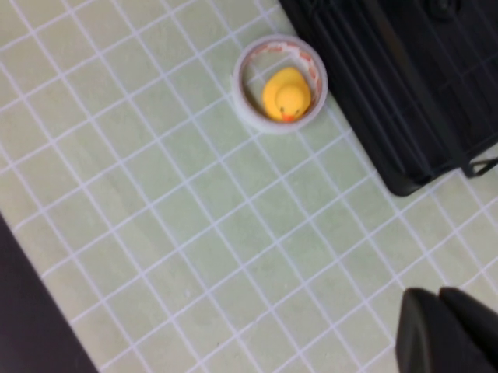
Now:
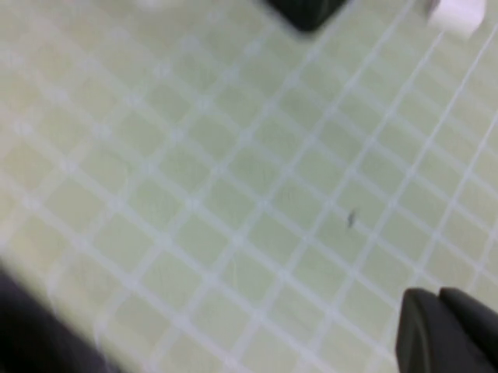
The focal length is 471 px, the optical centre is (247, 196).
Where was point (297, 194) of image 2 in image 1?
[336, 350]
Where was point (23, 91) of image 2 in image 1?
[124, 191]
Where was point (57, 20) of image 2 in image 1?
[172, 126]
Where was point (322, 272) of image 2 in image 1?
out of view
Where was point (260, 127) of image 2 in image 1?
[323, 275]
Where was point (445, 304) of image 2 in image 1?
on the gripper
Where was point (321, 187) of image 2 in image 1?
[361, 349]
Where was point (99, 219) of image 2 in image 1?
[155, 329]
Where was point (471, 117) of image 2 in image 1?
out of view
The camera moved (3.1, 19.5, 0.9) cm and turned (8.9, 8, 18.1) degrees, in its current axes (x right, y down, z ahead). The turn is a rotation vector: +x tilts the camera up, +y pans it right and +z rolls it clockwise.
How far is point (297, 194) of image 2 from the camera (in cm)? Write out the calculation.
Match in image 1: (336, 350)
Lens distortion: small
Without the rotation = (336, 350) rotated by (-8.9, -8, -18.1) degrees = (330, 403)
Parallax in y = 403 − 194 = 209 px
Pixels from centre = 403 − 196 = 207 px
Depth = (focal length × move down − pixels from centre × move ahead) ÷ parallax = (471 × 19.5 − 207 × 0.9) ÷ 209 = (9184.5 − 186.3) ÷ 209 = 8998.2 ÷ 209 = 43.1 cm
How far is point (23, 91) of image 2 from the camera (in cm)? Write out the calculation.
Match in image 1: (124, 191)
Lens distortion: small
Without the rotation = (124, 191) rotated by (-8.9, -8, -18.1) degrees = (66, 317)
Parallax in y = 317 − 91 = 226 px
Pixels from centre = 317 − 196 = 121 px
Depth = (focal length × move down − pixels from centre × move ahead) ÷ parallax = (471 × 19.5 − 121 × 0.9) ÷ 226 = (9184.5 − 108.9) ÷ 226 = 9075.6 ÷ 226 = 40.2 cm
